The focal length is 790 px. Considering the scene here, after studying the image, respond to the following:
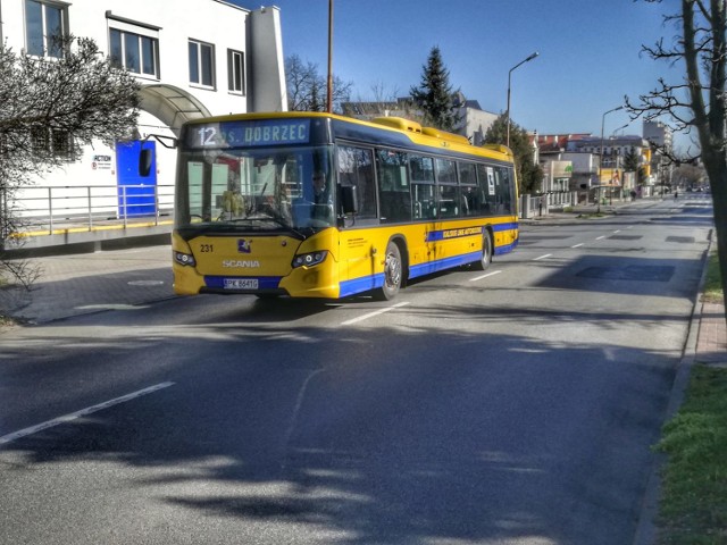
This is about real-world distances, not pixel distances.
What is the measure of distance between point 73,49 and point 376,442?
287 inches

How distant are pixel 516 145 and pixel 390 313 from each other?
50590mm

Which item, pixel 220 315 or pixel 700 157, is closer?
pixel 700 157

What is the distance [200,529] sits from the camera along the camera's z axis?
13.7ft

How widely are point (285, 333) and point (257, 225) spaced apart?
1.61 meters

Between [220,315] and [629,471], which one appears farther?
[220,315]

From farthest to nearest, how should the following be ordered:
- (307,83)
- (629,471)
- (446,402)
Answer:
(307,83)
(446,402)
(629,471)

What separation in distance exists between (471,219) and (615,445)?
38.5 feet

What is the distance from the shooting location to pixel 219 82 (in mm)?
29484

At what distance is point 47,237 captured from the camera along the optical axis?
757 inches

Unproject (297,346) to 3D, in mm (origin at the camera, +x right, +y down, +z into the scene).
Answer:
(-779, 872, 9312)

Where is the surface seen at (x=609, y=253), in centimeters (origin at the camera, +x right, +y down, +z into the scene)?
(753, -57, 2434)

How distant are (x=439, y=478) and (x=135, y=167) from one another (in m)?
23.5

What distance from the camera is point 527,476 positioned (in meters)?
5.05

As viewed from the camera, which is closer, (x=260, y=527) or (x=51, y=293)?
(x=260, y=527)

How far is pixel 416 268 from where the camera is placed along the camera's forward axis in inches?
553

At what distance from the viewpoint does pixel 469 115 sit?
248 ft

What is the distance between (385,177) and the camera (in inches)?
505

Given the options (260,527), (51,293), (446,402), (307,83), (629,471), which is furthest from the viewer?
(307,83)

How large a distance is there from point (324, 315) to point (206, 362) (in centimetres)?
353

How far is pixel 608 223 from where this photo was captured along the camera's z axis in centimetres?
4984

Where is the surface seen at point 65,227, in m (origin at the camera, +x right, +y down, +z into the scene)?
(-7.70, -1.16, 20.52)

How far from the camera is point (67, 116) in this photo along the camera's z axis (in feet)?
32.9
